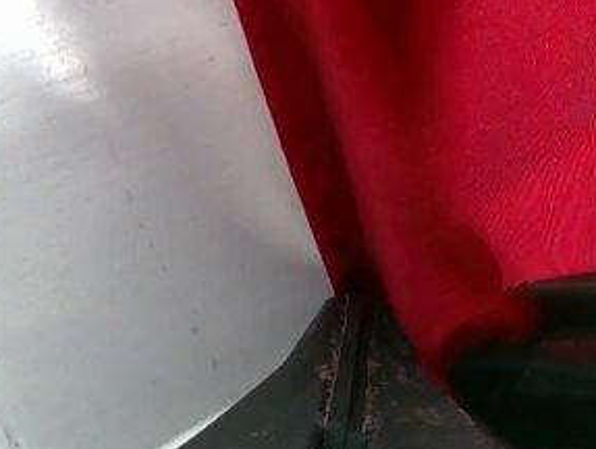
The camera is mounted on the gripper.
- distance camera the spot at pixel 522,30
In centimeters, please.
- 14.1 cm
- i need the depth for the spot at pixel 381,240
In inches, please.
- 5.5 in
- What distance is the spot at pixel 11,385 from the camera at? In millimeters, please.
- 123 mm
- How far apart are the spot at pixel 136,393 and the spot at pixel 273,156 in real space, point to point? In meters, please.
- 0.044 m
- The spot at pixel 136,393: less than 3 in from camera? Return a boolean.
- false
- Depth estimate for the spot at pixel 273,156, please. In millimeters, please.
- 131 mm
